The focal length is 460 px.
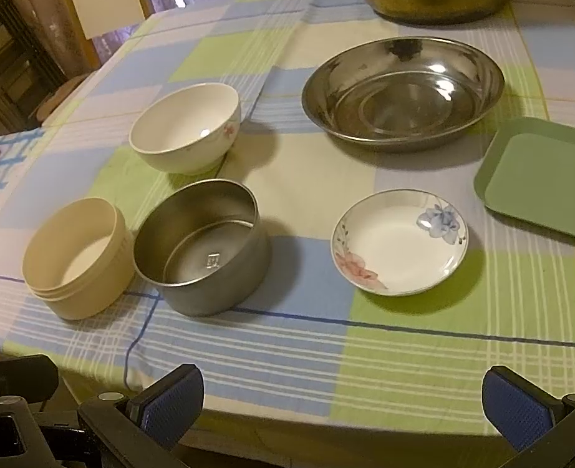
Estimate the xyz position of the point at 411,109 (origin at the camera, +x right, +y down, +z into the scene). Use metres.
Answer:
(0.128, -0.133, 0.470)

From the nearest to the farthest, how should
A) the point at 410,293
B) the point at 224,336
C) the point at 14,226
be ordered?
1. the point at 410,293
2. the point at 224,336
3. the point at 14,226

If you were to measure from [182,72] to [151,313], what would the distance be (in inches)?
17.58

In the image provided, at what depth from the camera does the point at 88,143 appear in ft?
2.053

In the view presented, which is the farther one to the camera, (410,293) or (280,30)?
(280,30)

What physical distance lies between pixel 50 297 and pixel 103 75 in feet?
1.830

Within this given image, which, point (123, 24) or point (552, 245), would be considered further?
point (123, 24)

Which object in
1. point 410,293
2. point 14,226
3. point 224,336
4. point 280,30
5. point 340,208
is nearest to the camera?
point 410,293

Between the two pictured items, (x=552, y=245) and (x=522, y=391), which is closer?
(x=522, y=391)

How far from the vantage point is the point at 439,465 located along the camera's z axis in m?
0.280

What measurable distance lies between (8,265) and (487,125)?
0.564 metres

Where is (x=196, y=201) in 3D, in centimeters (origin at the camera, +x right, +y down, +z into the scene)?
(-8.3, -2.9, 41.9)

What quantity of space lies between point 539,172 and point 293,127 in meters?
0.265

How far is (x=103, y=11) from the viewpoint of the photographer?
1574mm

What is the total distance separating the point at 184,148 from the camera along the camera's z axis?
0.438 metres

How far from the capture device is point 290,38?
0.672 metres

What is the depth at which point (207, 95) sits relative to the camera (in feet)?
1.688

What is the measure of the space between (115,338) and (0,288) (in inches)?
8.46

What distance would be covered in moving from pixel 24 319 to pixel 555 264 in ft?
1.638

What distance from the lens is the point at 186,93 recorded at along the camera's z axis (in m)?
0.521

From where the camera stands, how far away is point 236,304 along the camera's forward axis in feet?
1.198

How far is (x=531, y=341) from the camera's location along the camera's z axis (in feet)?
0.908

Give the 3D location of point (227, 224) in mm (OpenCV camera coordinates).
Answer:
(-55, -8, 427)
